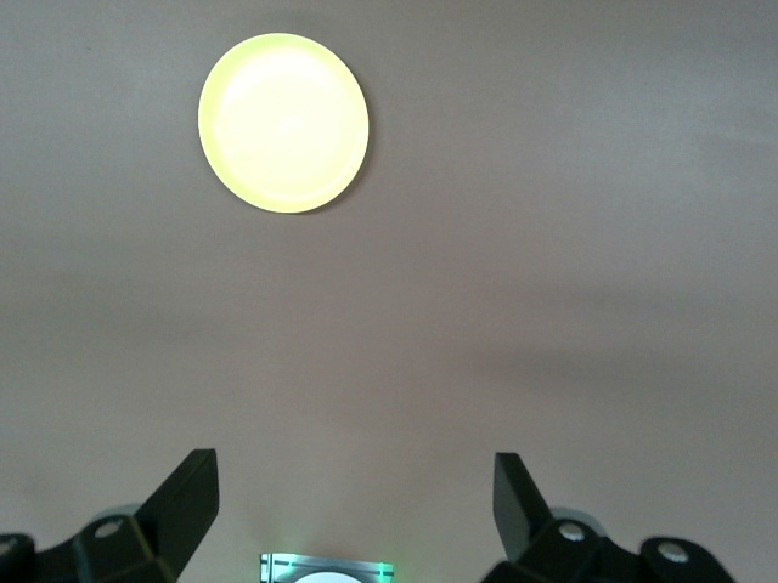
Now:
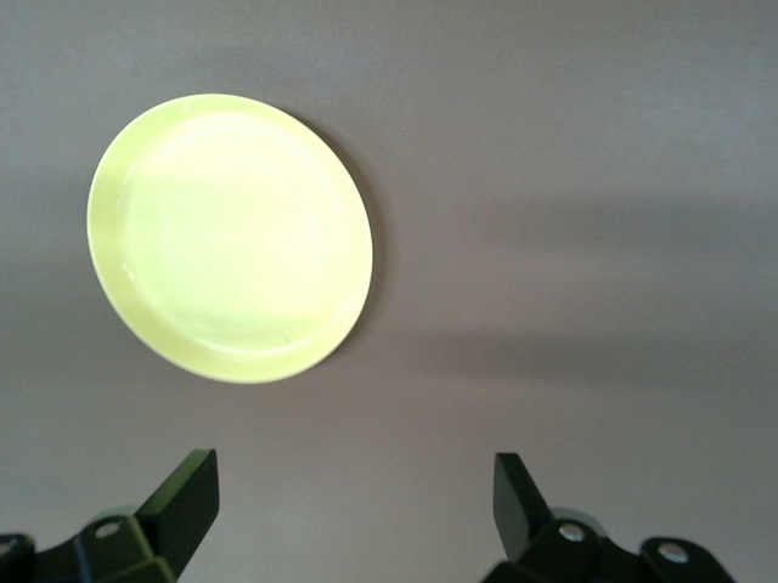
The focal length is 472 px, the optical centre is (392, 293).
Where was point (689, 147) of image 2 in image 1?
[539, 83]
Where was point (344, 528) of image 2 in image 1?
[339, 325]
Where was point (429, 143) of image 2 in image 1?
[401, 74]
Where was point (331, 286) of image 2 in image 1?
[341, 155]
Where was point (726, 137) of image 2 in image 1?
[557, 78]
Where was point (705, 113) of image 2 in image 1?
[546, 65]
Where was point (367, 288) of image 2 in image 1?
[363, 155]
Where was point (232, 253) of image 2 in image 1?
[284, 133]
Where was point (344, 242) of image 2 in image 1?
[351, 128]
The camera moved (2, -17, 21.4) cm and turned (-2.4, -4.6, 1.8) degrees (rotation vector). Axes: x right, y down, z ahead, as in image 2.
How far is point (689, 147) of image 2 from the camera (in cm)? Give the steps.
In image 1: (539, 83)
Lens distortion: small
Corrected for the turn = (539, 83) rotated by (2.4, 4.6, -1.8) degrees = (578, 47)
Disparity in x = 578 - 689 = -111 px
Pixels from centre = 578 - 392 = 186 px
Depth = (focal length * move right - pixels from centre * move ahead) / disparity = (472 * 2 - 186 * 21.4) / (-111) = (944 - 3980.4) / (-111) = -3036.4 / (-111) = 27.4 cm
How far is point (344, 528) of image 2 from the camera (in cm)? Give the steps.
In image 1: (339, 325)
Lens distortion: small
Corrected for the turn = (339, 325) rotated by (2.4, 4.6, -1.8) degrees = (378, 306)
Disparity in y = 306 - 528 = -222 px
Pixels from centre = 306 - 293 = 13 px
Depth = (focal length * move down - pixels from centre * move ahead) / disparity = (472 * (-17) - 13 * 21.4) / (-222) = (-8024 - 278.2) / (-222) = -8302.2 / (-222) = 37.4 cm
